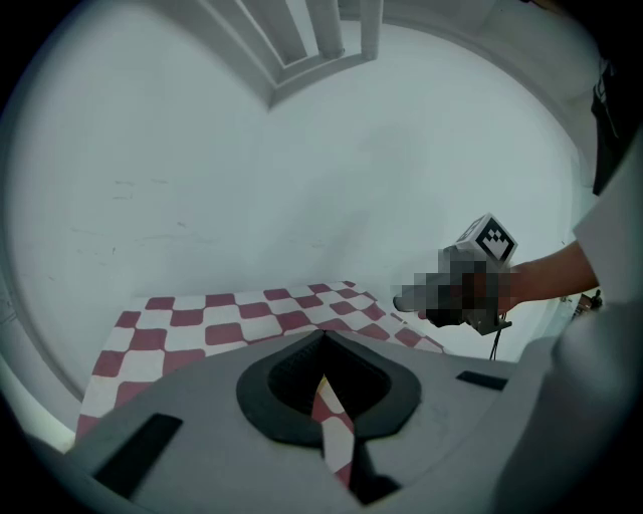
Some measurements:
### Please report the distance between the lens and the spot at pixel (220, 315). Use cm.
Somewhere near 33.1 cm.

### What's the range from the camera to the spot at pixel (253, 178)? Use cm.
About 72.0 cm.

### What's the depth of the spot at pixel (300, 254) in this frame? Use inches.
Maybe 30.3 in.

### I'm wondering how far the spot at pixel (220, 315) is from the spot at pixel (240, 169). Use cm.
My estimate is 64.4 cm.

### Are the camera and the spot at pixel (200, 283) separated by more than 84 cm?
No

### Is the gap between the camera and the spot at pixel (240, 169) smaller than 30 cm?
No

